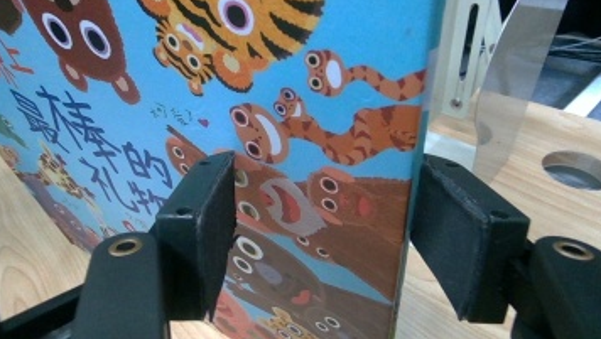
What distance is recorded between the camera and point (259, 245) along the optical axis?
127 millimetres

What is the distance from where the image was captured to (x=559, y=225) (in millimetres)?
268

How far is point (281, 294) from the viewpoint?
14.9 cm

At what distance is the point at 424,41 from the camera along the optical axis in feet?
0.18

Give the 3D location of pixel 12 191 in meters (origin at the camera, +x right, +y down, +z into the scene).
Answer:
(-0.296, 0.023, 0.362)

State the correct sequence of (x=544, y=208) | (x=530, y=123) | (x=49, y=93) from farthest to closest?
1. (x=530, y=123)
2. (x=544, y=208)
3. (x=49, y=93)

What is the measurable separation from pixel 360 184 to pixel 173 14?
55 mm

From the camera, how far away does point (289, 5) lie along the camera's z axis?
0.06m

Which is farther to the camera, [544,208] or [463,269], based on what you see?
[544,208]

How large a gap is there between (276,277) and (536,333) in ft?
0.29

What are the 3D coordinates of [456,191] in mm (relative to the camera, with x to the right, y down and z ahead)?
(34, 5, 81)

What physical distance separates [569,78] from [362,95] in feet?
6.20

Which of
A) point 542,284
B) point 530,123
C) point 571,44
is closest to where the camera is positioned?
point 542,284

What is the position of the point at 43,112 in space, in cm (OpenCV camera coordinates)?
(-12.4, -2.8, 17.0)

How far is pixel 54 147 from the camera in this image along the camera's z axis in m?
0.19

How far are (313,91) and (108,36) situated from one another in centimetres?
6.0

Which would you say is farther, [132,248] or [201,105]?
[201,105]

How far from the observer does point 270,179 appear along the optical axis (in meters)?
0.09

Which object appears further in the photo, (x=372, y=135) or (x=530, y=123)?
(x=530, y=123)

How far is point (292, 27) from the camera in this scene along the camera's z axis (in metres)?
0.07

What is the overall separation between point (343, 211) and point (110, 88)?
83 millimetres

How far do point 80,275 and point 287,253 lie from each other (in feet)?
0.76

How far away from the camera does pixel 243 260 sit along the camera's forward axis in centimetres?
14.8
